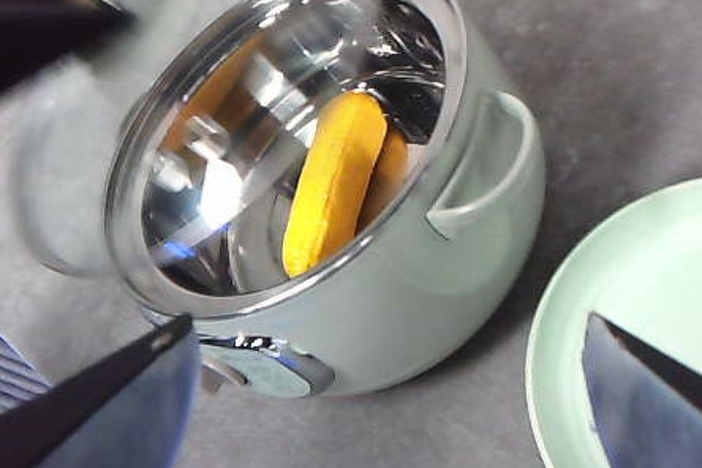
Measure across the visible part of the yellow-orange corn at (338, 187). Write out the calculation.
True size ≈ 4.1 cm
Edges: (301, 175), (366, 196)
Size in the image = √((366 − 301)² + (196 − 175)²) = 68 px
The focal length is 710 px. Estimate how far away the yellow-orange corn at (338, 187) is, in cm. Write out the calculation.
Distance from the camera = focal length × true size ÷ size in the image = 710 × 4.1 ÷ 68 = 42.8 cm
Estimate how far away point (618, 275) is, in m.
0.39
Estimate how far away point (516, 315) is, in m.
0.42
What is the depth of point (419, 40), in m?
0.45
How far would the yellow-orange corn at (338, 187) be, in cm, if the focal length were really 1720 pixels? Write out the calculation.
Distance from the camera = focal length × true size ÷ size in the image = 1720 × 4.1 ÷ 68 = 103.7 cm
